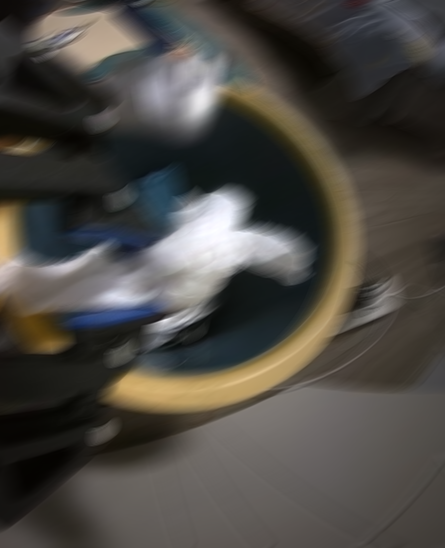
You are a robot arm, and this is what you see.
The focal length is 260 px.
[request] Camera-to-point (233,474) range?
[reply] 0.182 meters
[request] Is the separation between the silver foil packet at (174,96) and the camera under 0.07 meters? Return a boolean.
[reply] false
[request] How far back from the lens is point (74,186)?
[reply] 0.058 meters
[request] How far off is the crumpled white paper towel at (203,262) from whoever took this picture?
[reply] 0.100 meters
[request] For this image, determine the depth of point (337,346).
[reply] 0.457 meters
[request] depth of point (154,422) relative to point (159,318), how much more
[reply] 0.223 meters
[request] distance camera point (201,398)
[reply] 0.114 meters
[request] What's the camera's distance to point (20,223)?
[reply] 0.122 meters
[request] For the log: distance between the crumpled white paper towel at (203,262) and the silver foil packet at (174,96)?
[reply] 0.094 meters
